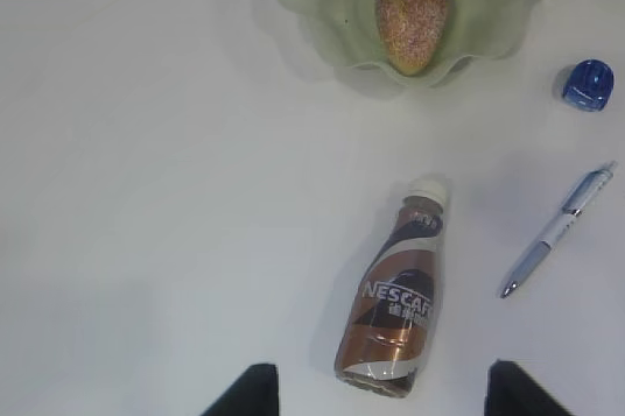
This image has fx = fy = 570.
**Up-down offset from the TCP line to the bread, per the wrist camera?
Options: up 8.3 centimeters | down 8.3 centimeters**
up 8.3 centimeters

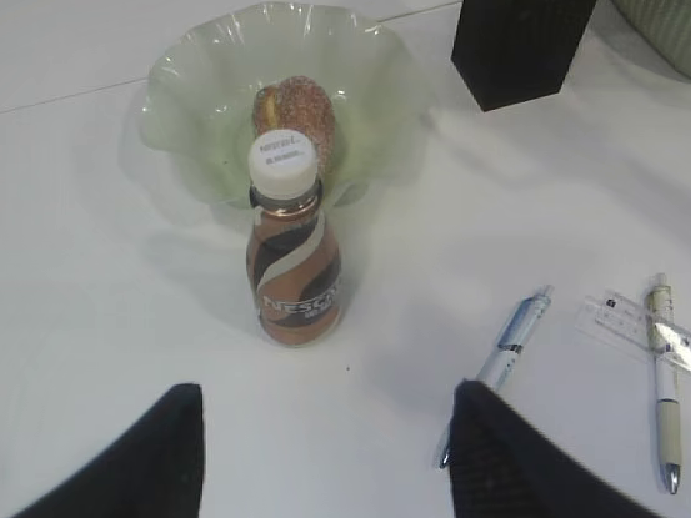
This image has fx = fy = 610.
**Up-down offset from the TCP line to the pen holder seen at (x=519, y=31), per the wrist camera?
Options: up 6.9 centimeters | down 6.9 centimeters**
up 6.9 centimeters

